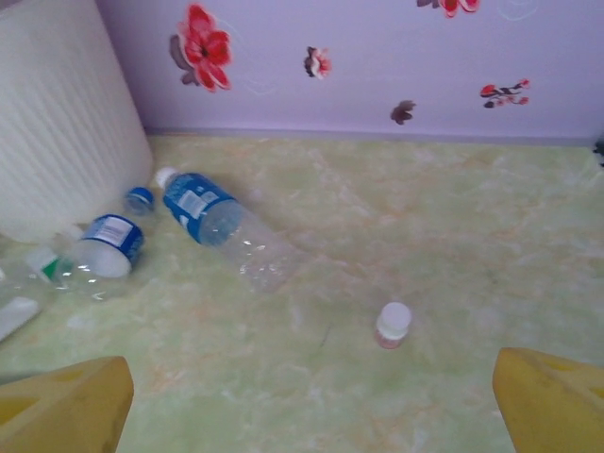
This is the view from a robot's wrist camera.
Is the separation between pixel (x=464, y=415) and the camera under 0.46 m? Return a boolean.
True
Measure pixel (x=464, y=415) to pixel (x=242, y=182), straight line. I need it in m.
0.365 m.
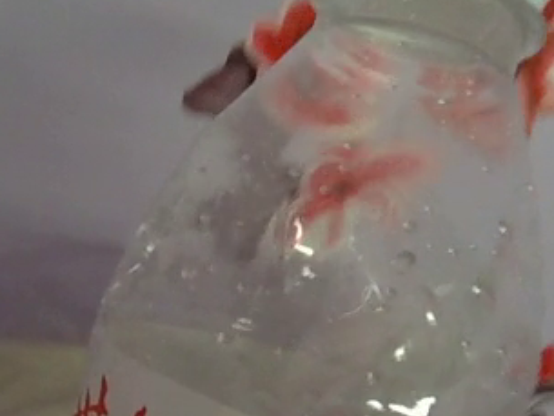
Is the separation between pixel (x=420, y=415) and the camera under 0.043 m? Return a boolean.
False
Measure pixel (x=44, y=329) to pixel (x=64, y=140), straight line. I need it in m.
0.075 m.
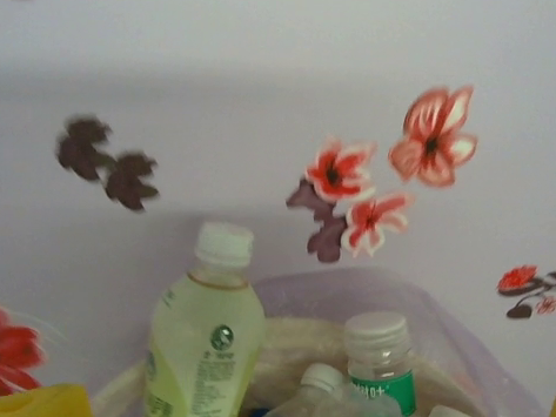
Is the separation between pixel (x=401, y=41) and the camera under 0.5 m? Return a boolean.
True
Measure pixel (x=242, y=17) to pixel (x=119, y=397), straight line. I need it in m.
0.227 m.
